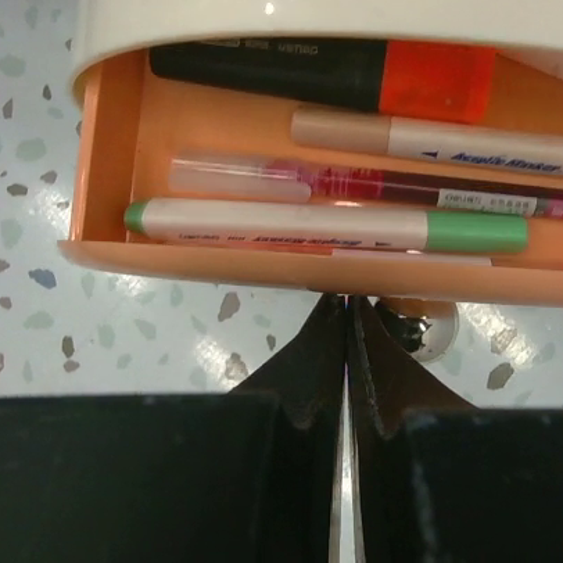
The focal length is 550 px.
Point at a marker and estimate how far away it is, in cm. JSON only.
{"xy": [171, 219], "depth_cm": 13.6}
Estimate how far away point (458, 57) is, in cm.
13.9
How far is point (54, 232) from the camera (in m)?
0.36
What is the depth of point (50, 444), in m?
0.03
